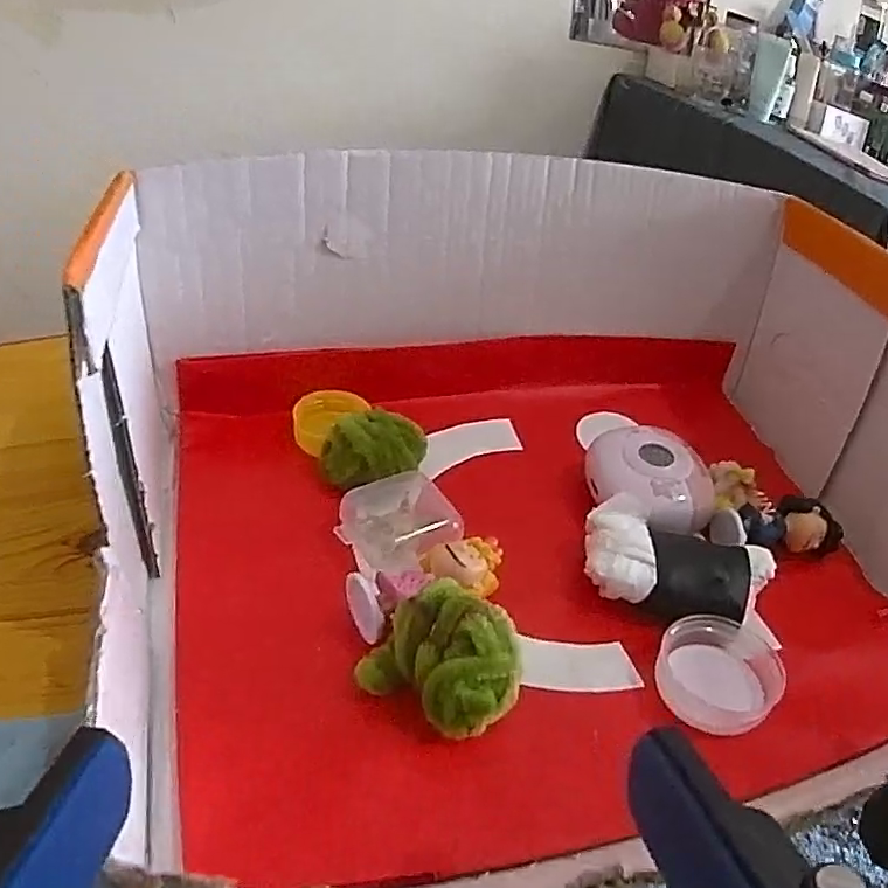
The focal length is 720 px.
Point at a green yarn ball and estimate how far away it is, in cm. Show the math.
Pixel: (450, 646)
Endpoints: (392, 625), (517, 697)
Size in the image = √((517 − 392)² + (697 − 625)²) = 144 px
True size ≈ 3.8 cm
Distance from the camera = focal length × true size ÷ size in the image = 720 × 3.8 ÷ 144 = 19.0 cm
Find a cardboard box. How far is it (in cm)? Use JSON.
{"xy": [853, 372], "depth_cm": 24.0}
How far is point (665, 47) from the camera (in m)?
0.976
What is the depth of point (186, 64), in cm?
91.8
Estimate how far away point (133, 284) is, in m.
0.228
